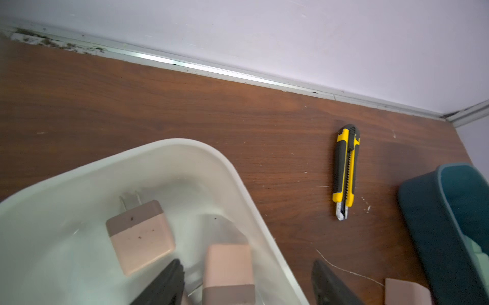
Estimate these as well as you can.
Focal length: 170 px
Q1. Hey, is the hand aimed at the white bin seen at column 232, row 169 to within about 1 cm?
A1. nope

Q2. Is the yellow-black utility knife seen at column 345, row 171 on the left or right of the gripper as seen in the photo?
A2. That's right.

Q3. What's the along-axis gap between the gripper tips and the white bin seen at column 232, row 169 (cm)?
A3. Around 6.6 cm to go.

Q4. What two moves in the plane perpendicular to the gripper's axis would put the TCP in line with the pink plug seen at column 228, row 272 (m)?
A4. The sideways and vertical offset from the gripper's axis to the pink plug seen at column 228, row 272 is 0.014 m left and 0.059 m down.

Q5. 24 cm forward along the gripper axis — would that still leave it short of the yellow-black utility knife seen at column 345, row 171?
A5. nope

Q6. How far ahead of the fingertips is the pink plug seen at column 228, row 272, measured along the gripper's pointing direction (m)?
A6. It's 0.033 m.

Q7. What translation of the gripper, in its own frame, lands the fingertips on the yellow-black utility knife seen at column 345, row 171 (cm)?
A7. Move the gripper 15.7 cm right, 4.1 cm down and 17.2 cm forward.

